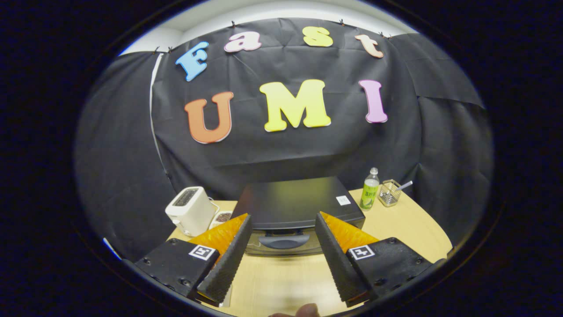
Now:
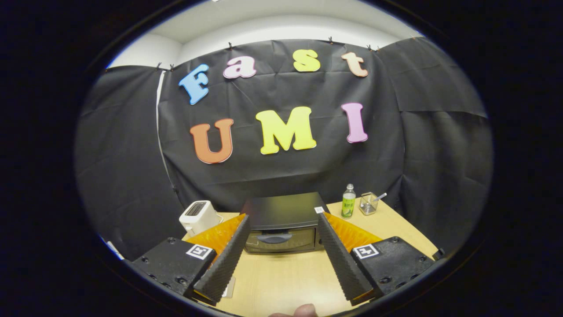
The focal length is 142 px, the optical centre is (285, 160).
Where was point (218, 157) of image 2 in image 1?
[215, 135]
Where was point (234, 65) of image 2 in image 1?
[237, 40]
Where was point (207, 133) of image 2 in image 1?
[204, 109]
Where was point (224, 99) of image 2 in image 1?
[224, 72]
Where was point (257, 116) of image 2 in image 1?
[262, 88]
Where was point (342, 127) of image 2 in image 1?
[360, 104]
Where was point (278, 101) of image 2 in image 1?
[286, 73]
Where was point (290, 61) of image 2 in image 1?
[300, 36]
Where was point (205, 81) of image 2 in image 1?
[203, 56]
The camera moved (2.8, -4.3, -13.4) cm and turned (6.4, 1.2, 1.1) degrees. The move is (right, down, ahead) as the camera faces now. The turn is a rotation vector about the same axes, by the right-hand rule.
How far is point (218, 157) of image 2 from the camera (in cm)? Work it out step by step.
In image 1: (215, 135)
Lens distortion: too large to triangulate
Depth ≈ 82.4 cm
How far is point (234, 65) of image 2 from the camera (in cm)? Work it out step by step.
In image 1: (237, 40)
Lens distortion: too large to triangulate
Depth ≈ 74.7 cm
